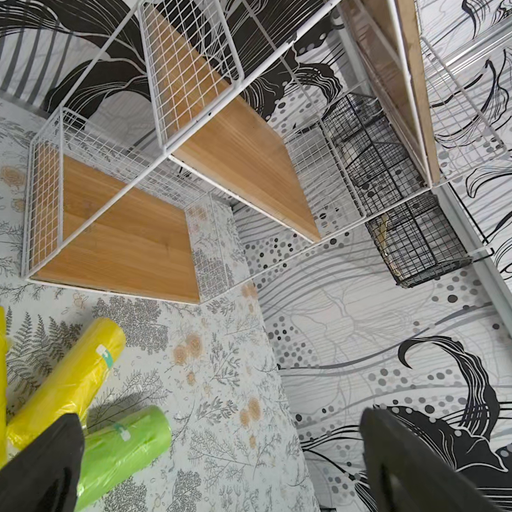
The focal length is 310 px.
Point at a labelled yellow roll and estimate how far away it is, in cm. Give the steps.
Position in the image: (68, 390)
Edges: (51, 373), (89, 404)
Size in the image = √((89 − 51)² + (404 − 373)²) = 49 px
True size ≈ 4.8 cm
Distance from the camera = focal length × true size ÷ size in the image = 310 × 4.8 ÷ 49 = 30.4 cm
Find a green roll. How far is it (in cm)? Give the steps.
Position in the image: (123, 448)
Edges: (97, 430), (129, 477)
Size in the image = √((129 − 97)² + (477 − 430)²) = 57 px
True size ≈ 5.6 cm
Distance from the camera = focal length × true size ÷ size in the image = 310 × 5.6 ÷ 57 = 30.5 cm
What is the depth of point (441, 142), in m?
0.653
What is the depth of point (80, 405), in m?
0.305
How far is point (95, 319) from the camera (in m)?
0.407
